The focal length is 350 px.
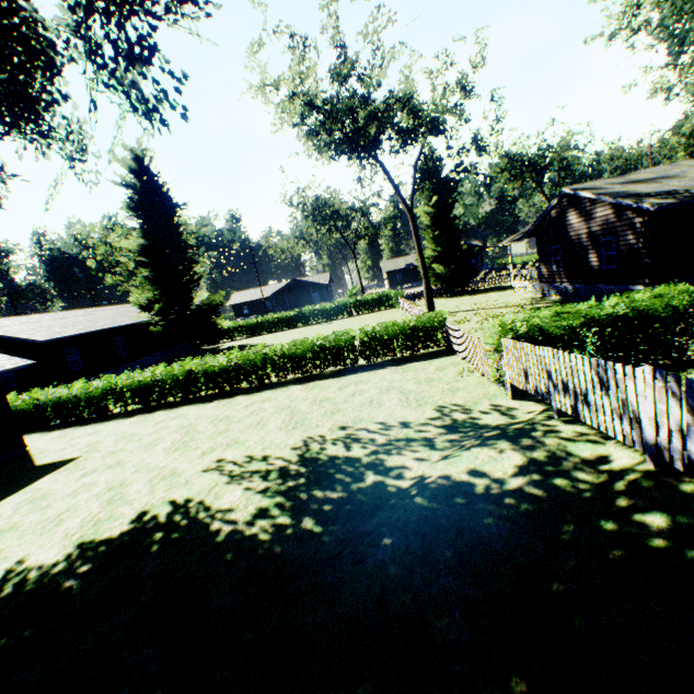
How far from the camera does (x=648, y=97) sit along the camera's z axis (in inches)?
1390

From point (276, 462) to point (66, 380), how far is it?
2368cm

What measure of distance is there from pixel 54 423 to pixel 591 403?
2426 cm

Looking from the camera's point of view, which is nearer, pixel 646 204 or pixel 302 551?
pixel 302 551

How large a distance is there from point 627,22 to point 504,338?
38188mm

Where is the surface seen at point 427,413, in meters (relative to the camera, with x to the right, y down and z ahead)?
(2.34, 1.91, 10.15)

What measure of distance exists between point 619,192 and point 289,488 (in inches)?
798

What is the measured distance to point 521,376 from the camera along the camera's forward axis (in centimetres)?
873

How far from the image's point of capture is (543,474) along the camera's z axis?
566 centimetres

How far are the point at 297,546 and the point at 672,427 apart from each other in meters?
5.64

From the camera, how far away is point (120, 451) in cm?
1242

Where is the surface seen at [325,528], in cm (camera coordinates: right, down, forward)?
(-37, 322, 623)

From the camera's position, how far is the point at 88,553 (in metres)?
6.99

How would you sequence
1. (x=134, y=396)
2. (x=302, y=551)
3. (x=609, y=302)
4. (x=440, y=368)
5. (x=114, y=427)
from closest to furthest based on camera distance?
(x=302, y=551) < (x=609, y=302) < (x=440, y=368) < (x=114, y=427) < (x=134, y=396)

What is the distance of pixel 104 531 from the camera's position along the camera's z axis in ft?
25.1

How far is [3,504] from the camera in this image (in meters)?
10.1

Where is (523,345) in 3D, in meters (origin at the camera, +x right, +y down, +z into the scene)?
(4.13, -0.04, 8.17)

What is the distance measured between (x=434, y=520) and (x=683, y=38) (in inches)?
944

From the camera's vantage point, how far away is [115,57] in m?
8.50

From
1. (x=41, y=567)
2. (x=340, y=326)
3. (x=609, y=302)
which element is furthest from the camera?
(x=340, y=326)

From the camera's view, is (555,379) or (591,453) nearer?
(591,453)

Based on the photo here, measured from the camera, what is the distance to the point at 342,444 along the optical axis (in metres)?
9.31
